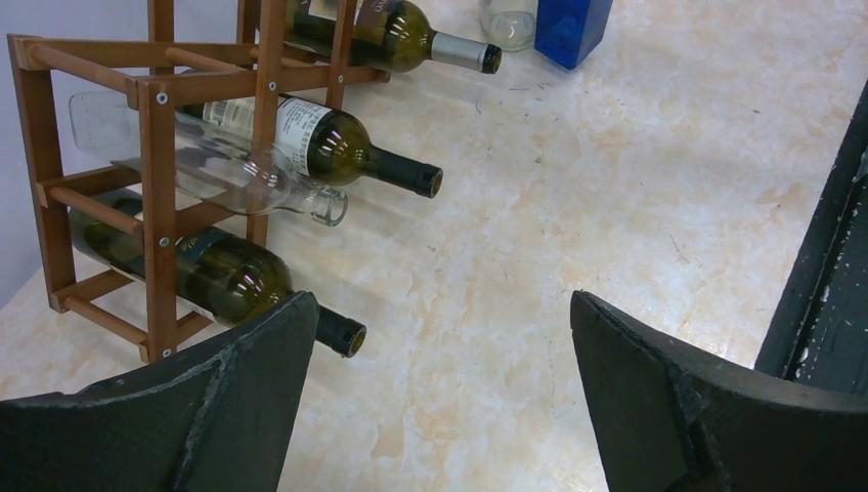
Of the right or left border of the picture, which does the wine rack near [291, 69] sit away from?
Right
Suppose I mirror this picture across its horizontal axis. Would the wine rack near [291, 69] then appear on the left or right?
Left
